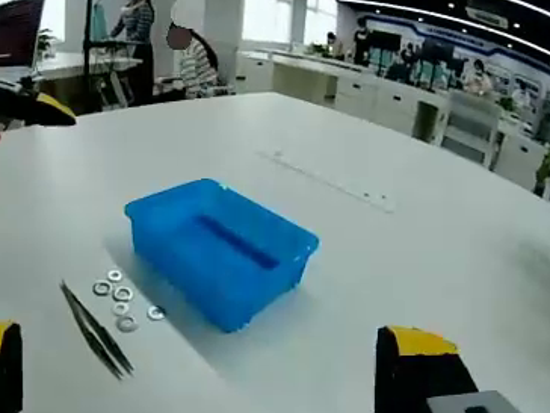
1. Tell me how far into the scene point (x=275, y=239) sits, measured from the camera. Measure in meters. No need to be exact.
0.34m
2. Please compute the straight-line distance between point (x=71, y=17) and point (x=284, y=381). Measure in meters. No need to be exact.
4.62m
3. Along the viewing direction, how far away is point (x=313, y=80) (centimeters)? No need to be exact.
348cm
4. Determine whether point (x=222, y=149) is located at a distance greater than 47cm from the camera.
yep
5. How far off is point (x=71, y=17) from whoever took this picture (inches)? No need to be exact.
119in
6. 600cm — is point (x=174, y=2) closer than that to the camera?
yep
